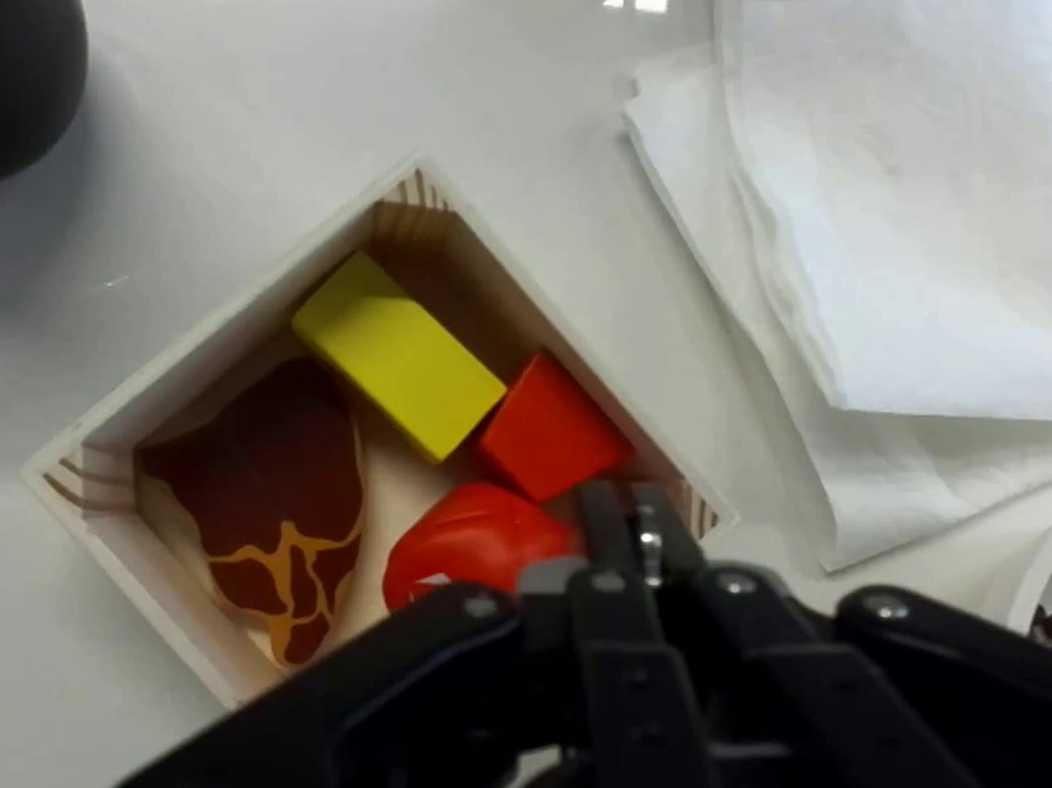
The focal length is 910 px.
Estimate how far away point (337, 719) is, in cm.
9.8
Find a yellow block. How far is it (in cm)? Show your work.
Pixel: (369, 329)
Edge pixels: (322, 286), (474, 429)
Apparent span = √((474 - 322)² + (429 - 286)²) = 209 px
Actual span ≈ 6.0 cm
Distance = focal length · actual span / apparent span = 910 · 6.0 / 209 = 26.1 cm
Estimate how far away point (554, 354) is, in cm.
25.6
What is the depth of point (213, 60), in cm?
29.4
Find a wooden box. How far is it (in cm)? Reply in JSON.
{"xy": [408, 220], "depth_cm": 24.7}
